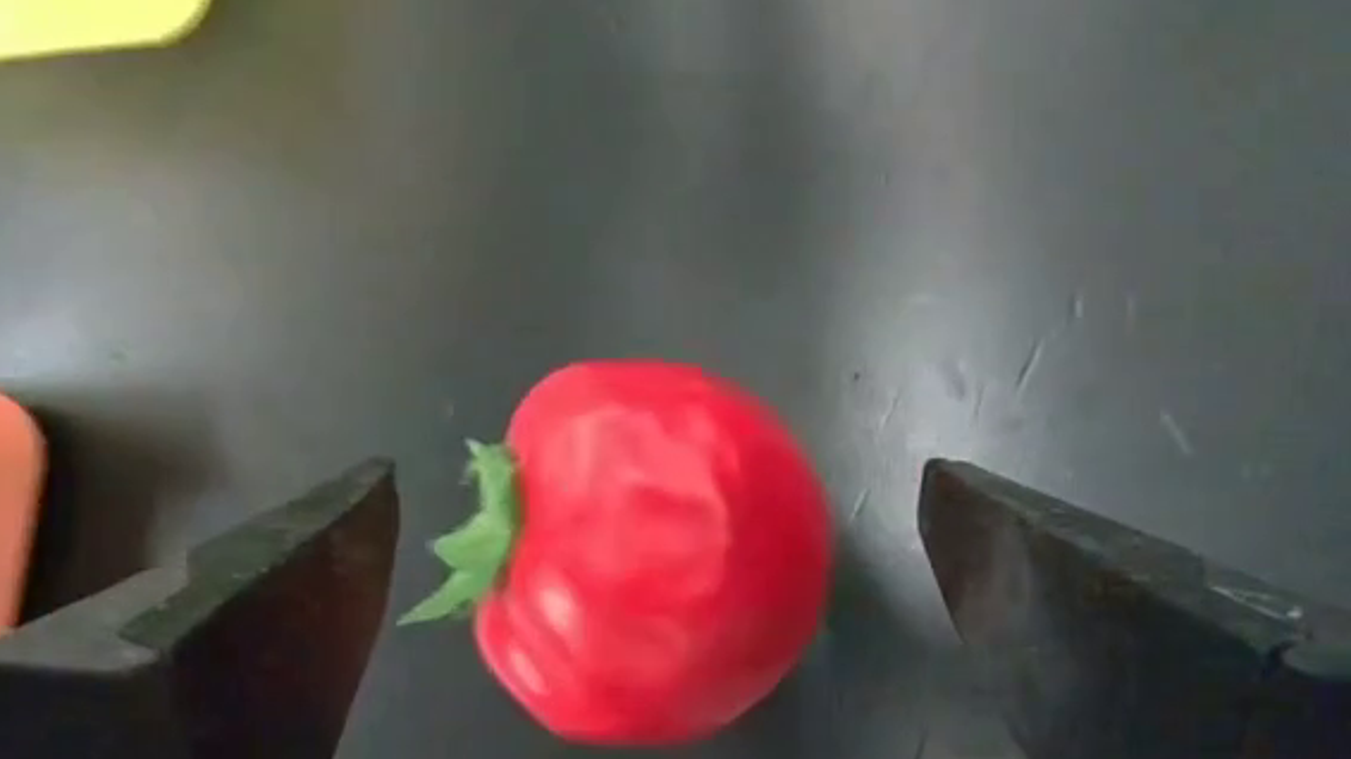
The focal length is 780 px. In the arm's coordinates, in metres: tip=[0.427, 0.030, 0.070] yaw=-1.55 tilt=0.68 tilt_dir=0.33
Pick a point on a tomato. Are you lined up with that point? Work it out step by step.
Tomato: pixel (638, 554)
Where the gripper would land if it went straight down: (674, 497)
Offset right in the image: about -0.006 m
Offset up in the image: about -0.008 m
Image right, in the arm's axes = (cos(yaw), sin(yaw)) = (cos(-1.55), sin(-1.55)) = (0.021, -1.000)
Image up, in the arm's axes = (-sin(yaw), cos(yaw)) = (1.000, 0.021)
Move = offset right * image right + offset up * image up = -0.006 * (0.021, -1.000) + (-0.008) * (1.000, 0.021) = (-0.008, 0.006) m
Goal = tip + move = (0.427, 0.030) + (-0.008, 0.006) = (0.419, 0.036) m
Length of the move = sqrt((-0.008)^2 + 0.006^2) = 0.010 m
Lined up (within 0.02 m)? 0.010 < 0.02, so yes
